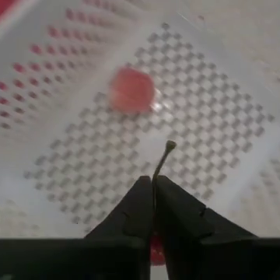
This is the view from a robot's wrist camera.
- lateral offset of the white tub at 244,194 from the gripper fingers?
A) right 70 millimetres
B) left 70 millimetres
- A
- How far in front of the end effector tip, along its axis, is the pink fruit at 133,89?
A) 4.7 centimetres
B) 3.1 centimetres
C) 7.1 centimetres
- C
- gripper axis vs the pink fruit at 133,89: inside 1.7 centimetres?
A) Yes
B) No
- B
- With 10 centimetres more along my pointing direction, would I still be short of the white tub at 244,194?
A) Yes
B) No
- B
